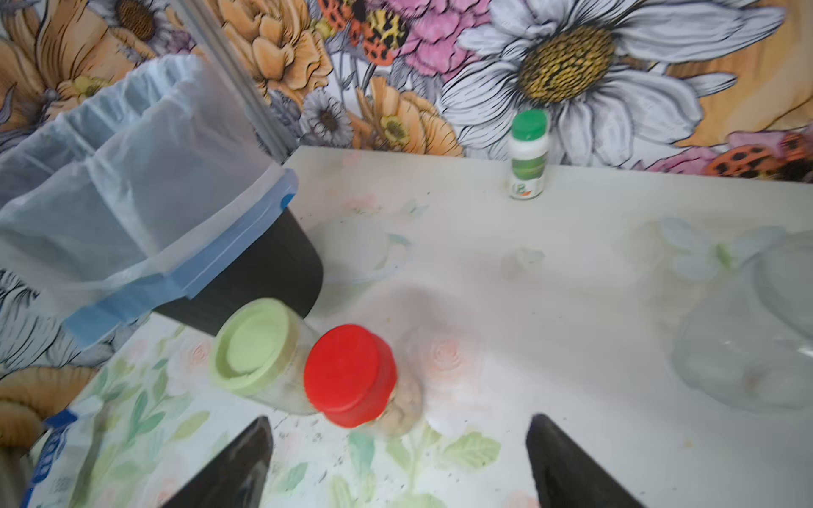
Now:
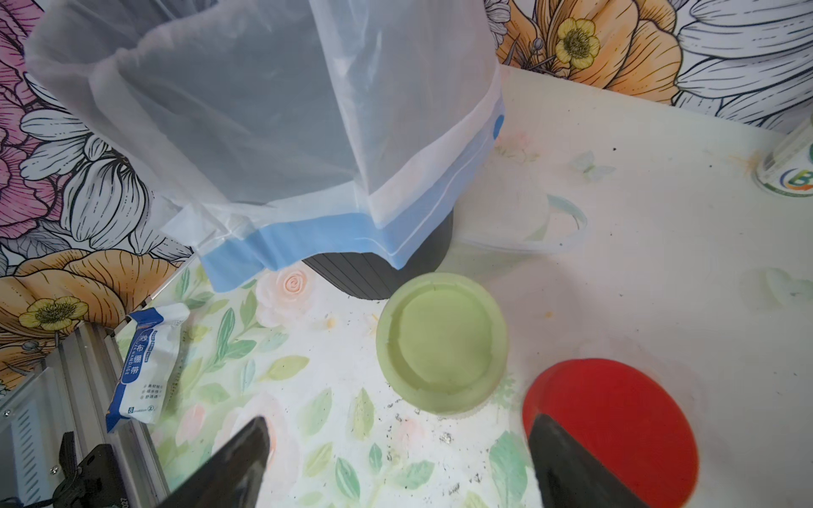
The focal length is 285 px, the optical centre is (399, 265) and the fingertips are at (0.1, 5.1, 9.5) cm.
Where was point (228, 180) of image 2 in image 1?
[73, 268]
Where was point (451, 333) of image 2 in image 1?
[262, 337]
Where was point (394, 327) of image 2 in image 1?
[222, 348]
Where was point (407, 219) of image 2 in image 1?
[190, 267]
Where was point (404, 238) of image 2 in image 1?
[191, 279]
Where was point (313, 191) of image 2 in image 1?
[129, 264]
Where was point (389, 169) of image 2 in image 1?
[165, 243]
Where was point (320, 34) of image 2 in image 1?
[98, 188]
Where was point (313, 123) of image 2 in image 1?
[111, 228]
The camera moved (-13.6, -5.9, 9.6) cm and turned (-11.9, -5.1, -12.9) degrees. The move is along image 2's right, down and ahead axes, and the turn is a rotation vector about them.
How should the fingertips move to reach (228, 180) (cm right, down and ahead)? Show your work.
Match in image 1: (73, 268)
Lens distortion: small
Without the rotation = (73, 268) rotated by (11.9, 5.1, 12.9) degrees = (127, 143)
Disparity in x = 127 - 228 = -101 px
Pixels from centre = 127 - 399 = -272 px
Depth = (focal length × move right - pixels from centre × move ahead) / disparity = (285 × (-13.6) - (-272) × 9.6) / (-101) = (-3876 - (-2611.2)) / (-101) = -1264.8 / (-101) = 12.5 cm
Right of the camera ≈ -7.4 cm
Down from the camera ≈ -3.5 cm
Offset = (right, down, depth) - fingertips = (-7.4, -3.5, 12.5) - (0.1, 5.1, 9.5) = (-7.5, -8.6, 3.0) cm
Is that point where the fingertips would close? no
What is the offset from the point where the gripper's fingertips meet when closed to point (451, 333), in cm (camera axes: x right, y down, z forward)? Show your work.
Match in image 1: (262, 337)
Lens distortion: small
Without the rotation = (262, 337) rotated by (11.9, 5.1, 12.9) degrees = (289, 248)
Disparity in x = 289 - 451 = -162 px
Pixels from centre = 289 - 399 = -110 px
Depth = (focal length × move right - pixels from centre × move ahead) / disparity = (285 × (-13.6) - (-110) × 9.6) / (-162) = (-3876 - (-1056)) / (-162) = -2820 / (-162) = 17.4 cm
Right of the camera ≈ 3.2 cm
Down from the camera ≈ 3.9 cm
Offset = (right, down, depth) - fingertips = (3.2, 3.9, 17.4) - (0.1, 5.1, 9.5) = (3.1, -1.2, 7.9) cm
Is that point where the fingertips would close? no
